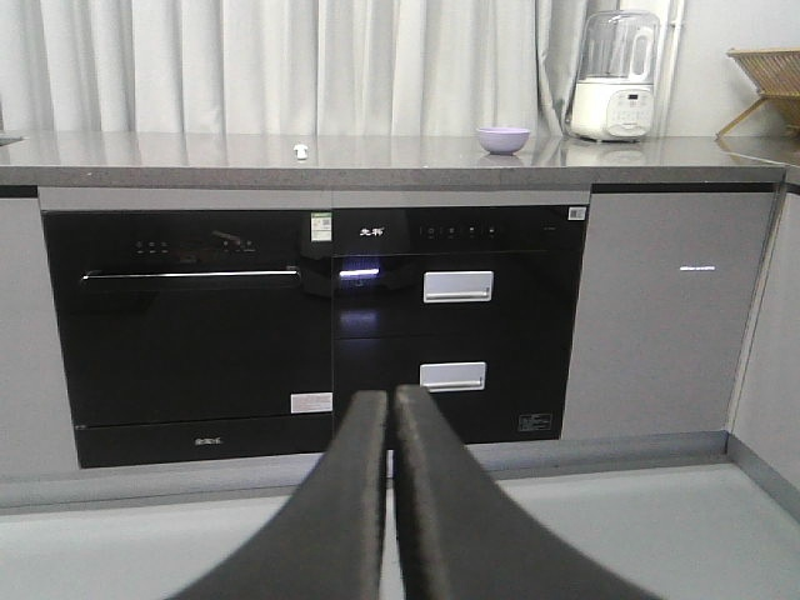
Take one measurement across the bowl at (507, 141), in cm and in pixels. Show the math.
Actual size ≈ 11.3 cm
Opposite edges: (479, 141), (526, 141)
Size in the image = 526 - 479 = 47 px
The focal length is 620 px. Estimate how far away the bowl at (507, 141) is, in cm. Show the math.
Depth = focal length * actual size / size in the image = 620 * 11.3 / 47 = 149.1 cm
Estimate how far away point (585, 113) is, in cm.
183.6
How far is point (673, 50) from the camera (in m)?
1.917
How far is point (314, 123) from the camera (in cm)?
188.7
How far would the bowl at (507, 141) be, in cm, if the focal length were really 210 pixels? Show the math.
Depth = focal length * actual size / size in the image = 210 * 11.3 / 47 = 50.5 cm
